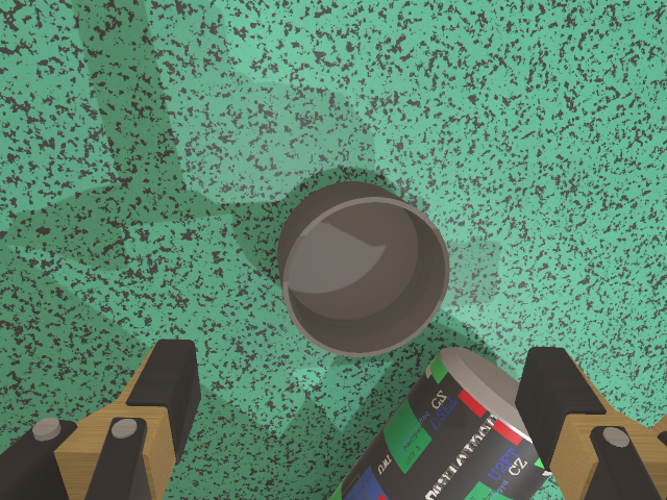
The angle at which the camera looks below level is 68°.
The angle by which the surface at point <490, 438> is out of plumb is 57°.
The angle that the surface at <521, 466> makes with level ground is 5°.
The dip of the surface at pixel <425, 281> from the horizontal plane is 89°.
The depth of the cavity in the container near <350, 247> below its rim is 2.3 cm.
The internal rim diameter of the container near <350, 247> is 5.0 cm.
